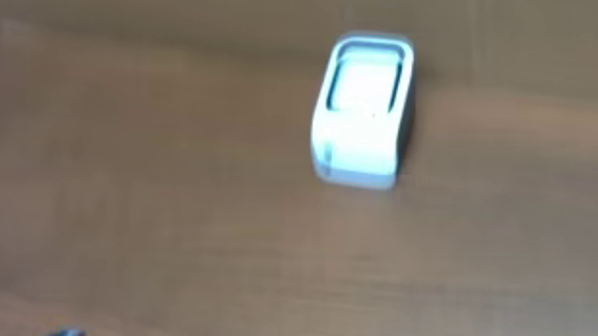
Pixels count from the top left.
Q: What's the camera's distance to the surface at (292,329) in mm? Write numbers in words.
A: five hundred fifty-six millimetres
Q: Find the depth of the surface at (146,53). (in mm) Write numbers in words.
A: eight hundred ninety-two millimetres
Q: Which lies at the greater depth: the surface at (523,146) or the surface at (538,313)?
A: the surface at (523,146)
